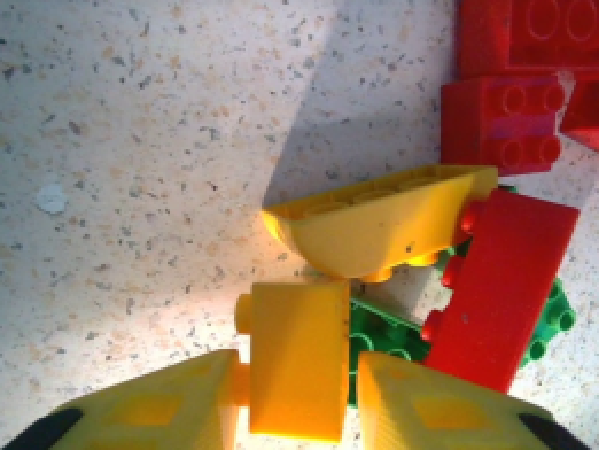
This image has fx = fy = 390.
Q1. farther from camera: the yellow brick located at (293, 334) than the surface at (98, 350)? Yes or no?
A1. no

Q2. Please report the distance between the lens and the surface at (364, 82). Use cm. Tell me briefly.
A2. Roughly 12.7 cm from the viewpoint.

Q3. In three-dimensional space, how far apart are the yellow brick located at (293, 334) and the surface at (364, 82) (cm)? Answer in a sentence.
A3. My estimate is 8.5 cm.

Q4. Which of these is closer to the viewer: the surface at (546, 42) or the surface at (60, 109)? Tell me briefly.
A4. Going with the surface at (60, 109).

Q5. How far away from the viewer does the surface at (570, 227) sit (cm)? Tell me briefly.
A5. Close to 8.9 cm.

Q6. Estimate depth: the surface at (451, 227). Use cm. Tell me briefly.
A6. 10.9 cm.

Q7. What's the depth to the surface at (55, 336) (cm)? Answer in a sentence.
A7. I'd estimate 10.9 cm.

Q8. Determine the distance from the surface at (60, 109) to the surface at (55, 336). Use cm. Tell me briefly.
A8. Close to 6.3 cm.

